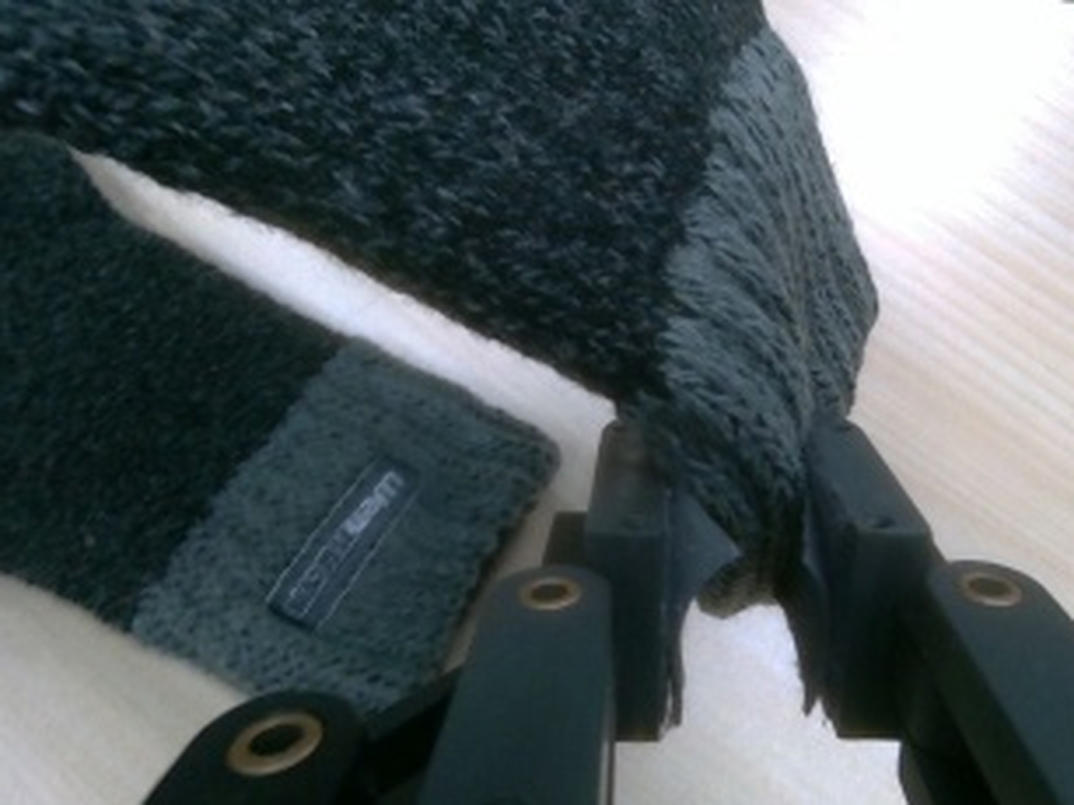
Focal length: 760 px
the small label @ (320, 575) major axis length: 39 millimetres
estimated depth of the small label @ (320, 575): 164 millimetres
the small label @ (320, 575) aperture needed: 13 millimetres
